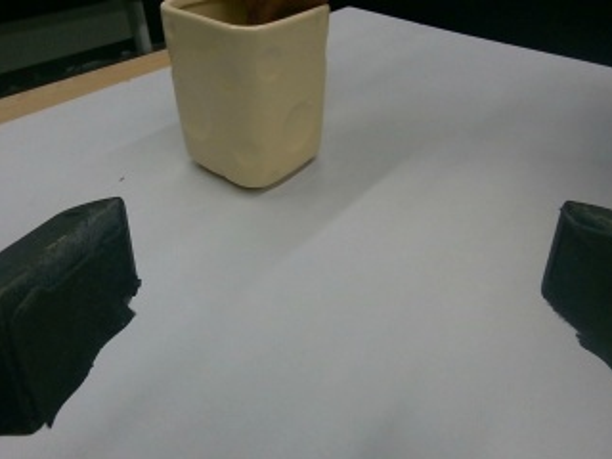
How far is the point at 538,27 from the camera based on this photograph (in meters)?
0.592

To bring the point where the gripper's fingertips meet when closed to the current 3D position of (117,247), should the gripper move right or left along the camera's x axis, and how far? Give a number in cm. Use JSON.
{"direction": "left", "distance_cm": 4.9}

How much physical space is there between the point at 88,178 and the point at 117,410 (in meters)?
0.185

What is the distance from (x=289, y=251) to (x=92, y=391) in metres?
0.123

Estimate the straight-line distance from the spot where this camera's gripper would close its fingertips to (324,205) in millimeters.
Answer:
172

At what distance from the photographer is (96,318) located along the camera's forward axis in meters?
0.074

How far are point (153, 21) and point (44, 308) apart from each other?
76.83 inches

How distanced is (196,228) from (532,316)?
0.200 metres

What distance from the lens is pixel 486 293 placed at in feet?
0.748

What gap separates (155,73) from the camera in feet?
1.463

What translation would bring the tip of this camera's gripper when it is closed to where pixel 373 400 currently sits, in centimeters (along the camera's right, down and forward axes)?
(1.8, 6.8, 6.8)

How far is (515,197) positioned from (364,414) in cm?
20.1

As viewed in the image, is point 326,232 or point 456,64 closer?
point 326,232

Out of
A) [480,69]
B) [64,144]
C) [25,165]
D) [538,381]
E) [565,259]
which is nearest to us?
[565,259]

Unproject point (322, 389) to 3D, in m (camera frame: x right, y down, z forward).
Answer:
(0.007, 0.071, 0.184)

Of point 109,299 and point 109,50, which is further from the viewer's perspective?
point 109,50

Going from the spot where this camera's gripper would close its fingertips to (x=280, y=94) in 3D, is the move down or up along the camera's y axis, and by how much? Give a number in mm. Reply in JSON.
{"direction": "up", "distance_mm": 88}

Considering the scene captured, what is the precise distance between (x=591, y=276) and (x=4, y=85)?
1.934 meters

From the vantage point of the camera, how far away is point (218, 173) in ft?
0.957

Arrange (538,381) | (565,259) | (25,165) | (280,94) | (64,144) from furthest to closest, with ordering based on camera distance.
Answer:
(64,144), (25,165), (280,94), (538,381), (565,259)

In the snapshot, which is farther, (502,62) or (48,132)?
(502,62)

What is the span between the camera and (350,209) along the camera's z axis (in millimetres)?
281

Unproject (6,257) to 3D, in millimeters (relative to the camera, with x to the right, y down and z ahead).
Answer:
(-46, 4, 64)

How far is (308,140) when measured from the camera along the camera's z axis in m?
0.297

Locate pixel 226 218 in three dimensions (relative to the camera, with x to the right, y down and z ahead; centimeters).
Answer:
(-5.1, -0.7, 27.0)

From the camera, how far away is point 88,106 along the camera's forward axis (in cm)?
38.5

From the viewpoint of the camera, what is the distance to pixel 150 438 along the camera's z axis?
16.7 centimetres
